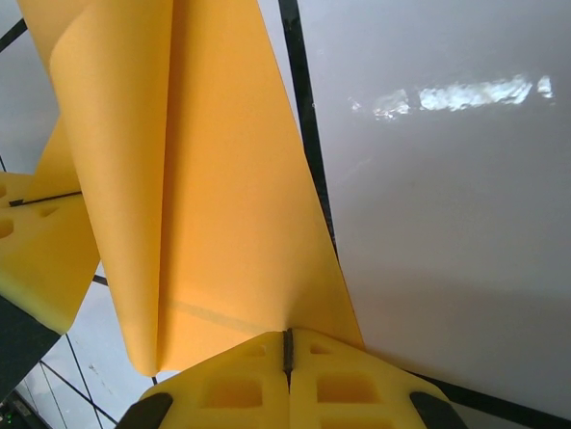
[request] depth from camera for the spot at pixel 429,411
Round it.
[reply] About 2 in from the camera.
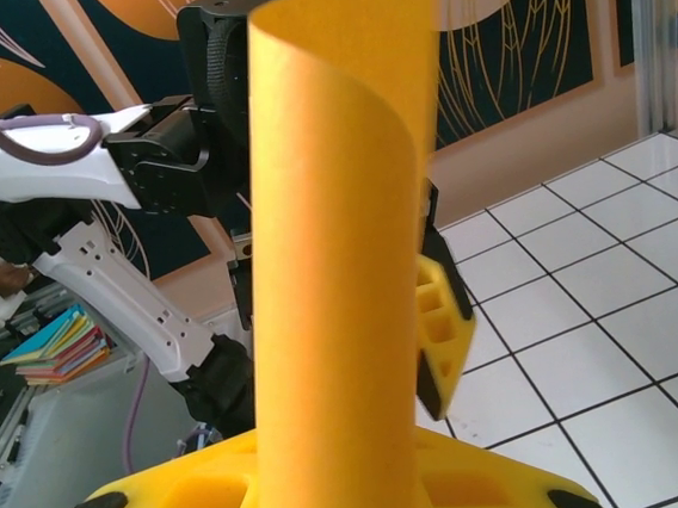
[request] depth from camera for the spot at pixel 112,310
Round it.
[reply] About 19 in from the camera.
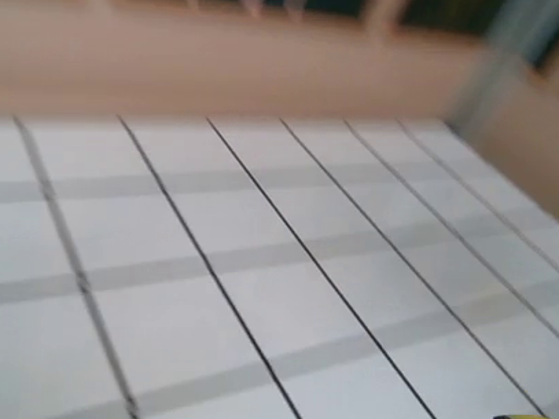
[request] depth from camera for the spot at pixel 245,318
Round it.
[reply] About 15 in from the camera.
